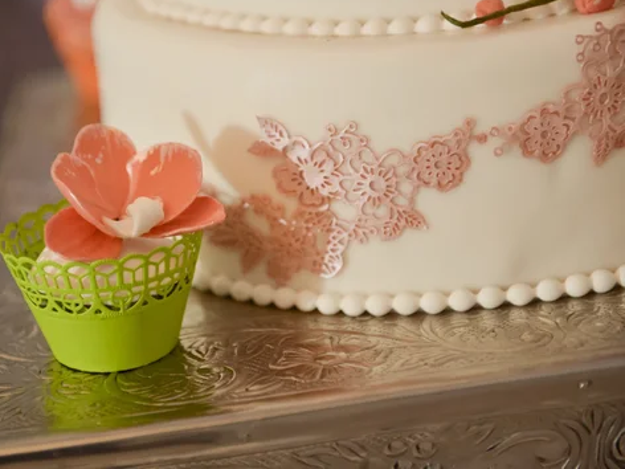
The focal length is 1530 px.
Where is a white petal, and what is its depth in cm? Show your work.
Position in the image: (138, 217)
Edge pixels: (114, 231), (162, 206)
Span in the image = √((162 − 114)² + (231 − 206)²) = 54 px
Real span ≈ 2.1 cm
Depth = focal length × real span ÷ span in the image = 1530 × 2.1 ÷ 54 = 59.5 cm
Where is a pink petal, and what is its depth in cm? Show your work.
Position in the image: (106, 164)
Edge pixels: (97, 125), (119, 216)
Span in the image = √((119 − 97)² + (216 − 125)²) = 94 px
Real span ≈ 3.8 cm
Depth = focal length × real span ÷ span in the image = 1530 × 3.8 ÷ 94 = 61.9 cm
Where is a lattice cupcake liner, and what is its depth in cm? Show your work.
Position in the image: (103, 297)
Edge pixels: (8, 268), (180, 318)
Span in the image = √((180 − 8)² + (318 − 268)²) = 179 px
Real span ≈ 7.0 cm
Depth = focal length × real span ÷ span in the image = 1530 × 7.0 ÷ 179 = 59.8 cm
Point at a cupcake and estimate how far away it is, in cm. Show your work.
Position in the image: (114, 249)
Edge pixels: (77, 368), (148, 149)
Span in the image = √((148 − 77)² + (368 − 149)²) = 230 px
Real span ≈ 9.1 cm
Depth = focal length × real span ÷ span in the image = 1530 × 9.1 ÷ 230 = 60.5 cm
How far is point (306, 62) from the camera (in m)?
0.59
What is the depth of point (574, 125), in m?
0.60
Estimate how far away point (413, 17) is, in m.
0.60
